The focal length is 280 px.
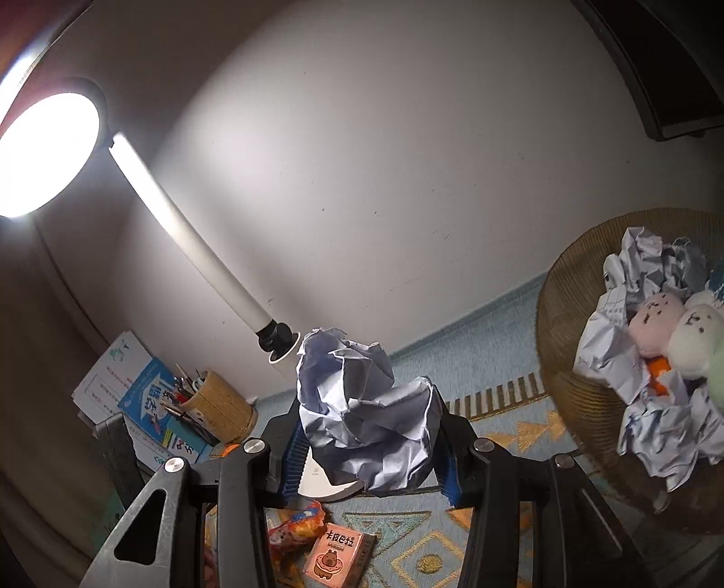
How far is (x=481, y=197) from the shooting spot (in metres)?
0.288

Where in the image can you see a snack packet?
(296, 529)

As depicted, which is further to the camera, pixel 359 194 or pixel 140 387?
pixel 140 387

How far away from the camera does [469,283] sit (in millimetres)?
360

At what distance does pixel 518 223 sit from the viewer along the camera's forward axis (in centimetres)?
29.2

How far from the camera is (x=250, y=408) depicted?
0.545m

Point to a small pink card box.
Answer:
[340, 554]

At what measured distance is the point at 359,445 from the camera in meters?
0.086

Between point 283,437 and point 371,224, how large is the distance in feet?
1.012

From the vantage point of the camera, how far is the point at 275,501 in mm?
66

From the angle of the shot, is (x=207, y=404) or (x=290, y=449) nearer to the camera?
(x=290, y=449)

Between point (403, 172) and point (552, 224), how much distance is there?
7.73 inches

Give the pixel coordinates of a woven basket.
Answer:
(570, 343)

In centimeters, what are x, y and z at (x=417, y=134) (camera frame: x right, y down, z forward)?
(6.1, -20.9, 26.3)

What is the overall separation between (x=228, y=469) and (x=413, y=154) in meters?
0.329

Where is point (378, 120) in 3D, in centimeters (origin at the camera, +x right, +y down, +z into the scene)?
(1.7, -22.7, 26.1)

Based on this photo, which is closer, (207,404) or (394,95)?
(394,95)

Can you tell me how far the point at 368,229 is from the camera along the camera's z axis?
1.152 feet

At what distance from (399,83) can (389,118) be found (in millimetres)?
46

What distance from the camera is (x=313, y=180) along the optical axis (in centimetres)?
32.4
